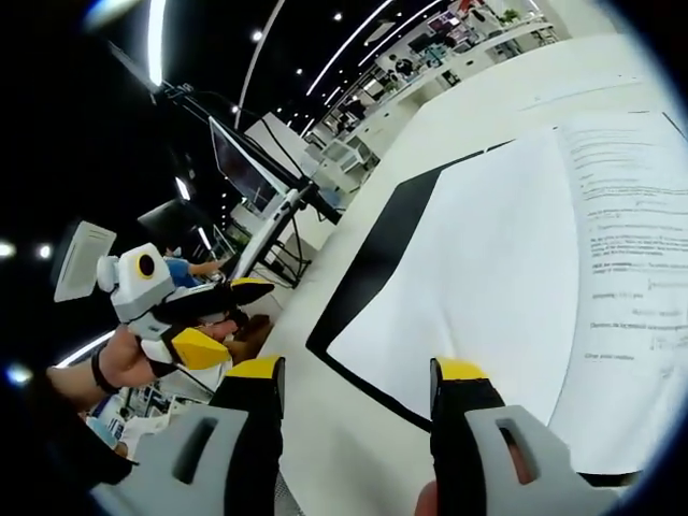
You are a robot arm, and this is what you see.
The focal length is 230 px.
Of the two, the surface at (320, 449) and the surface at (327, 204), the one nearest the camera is the surface at (320, 449).
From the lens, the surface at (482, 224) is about 17.8 cm away.
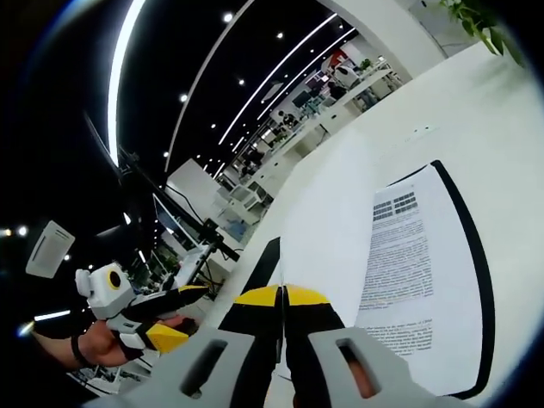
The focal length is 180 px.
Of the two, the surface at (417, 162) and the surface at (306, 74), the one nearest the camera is the surface at (417, 162).
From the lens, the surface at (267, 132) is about 544.2 cm away.
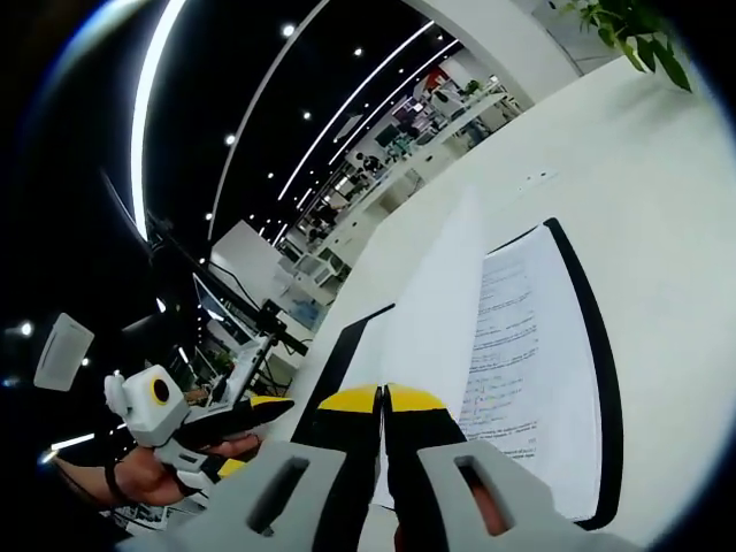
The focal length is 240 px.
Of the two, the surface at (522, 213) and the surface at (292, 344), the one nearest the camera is the surface at (522, 213).
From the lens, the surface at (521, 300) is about 20.9 cm away.
